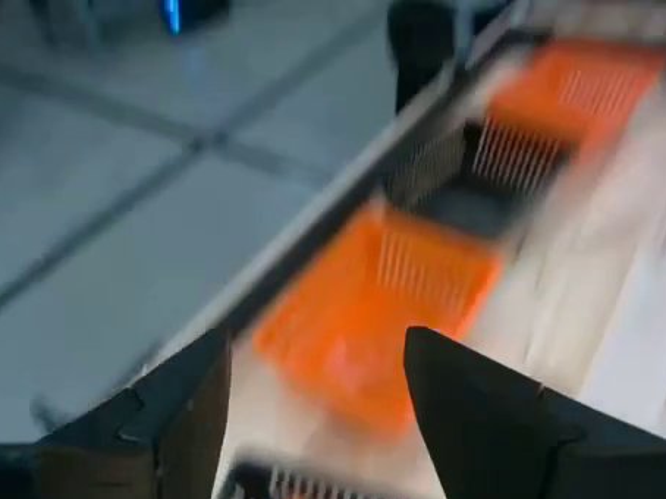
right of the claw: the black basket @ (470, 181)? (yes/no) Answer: Yes.
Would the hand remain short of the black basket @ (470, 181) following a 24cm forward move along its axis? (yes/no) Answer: Yes.
